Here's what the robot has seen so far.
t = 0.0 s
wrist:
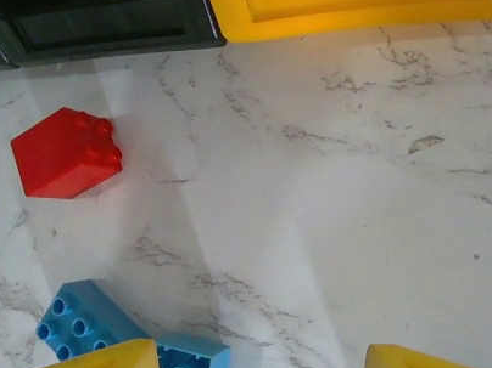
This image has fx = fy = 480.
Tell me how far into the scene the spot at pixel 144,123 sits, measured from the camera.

25.4 cm, roughly.

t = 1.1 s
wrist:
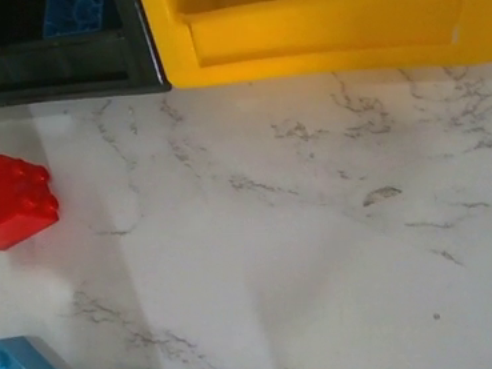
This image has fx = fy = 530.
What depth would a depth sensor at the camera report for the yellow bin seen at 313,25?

19.4 cm or so.

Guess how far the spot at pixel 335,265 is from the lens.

Approximately 21.6 cm.

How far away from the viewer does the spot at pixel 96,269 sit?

About 24.4 cm.

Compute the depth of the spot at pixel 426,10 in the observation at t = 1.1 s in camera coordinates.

About 18.4 cm from the camera.

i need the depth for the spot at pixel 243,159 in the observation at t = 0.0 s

Close to 23.0 cm.

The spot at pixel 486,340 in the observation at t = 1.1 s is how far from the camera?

About 19.7 cm.

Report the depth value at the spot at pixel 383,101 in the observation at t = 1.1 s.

The camera is 22.3 cm from the spot at pixel 383,101 in the observation at t = 1.1 s.

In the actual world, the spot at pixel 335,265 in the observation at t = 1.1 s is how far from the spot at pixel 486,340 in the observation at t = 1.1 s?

About 5.9 cm apart.

